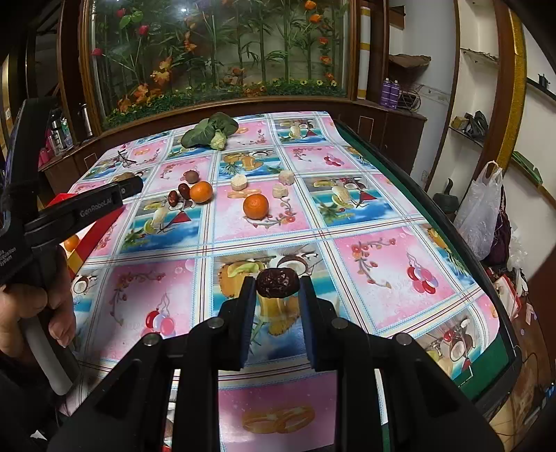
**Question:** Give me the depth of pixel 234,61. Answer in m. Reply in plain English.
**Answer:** The depth is 0.971 m.

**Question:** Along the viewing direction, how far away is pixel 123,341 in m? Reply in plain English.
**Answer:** Roughly 0.146 m from the viewpoint.

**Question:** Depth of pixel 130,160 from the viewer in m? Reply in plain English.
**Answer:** 0.439 m from the camera.

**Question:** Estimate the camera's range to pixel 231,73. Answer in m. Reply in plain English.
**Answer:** Maybe 1.018 m.

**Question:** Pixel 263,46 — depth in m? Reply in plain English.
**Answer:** 0.931 m from the camera.

